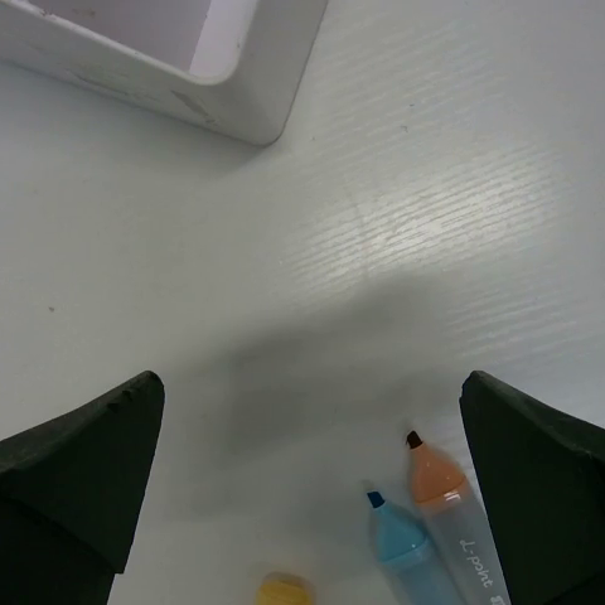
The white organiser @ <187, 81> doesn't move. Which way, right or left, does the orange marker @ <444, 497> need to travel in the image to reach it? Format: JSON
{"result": "left"}

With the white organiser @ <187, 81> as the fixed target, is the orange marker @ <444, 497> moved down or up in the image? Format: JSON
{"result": "up"}

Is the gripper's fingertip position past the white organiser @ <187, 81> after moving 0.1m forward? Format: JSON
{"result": true}

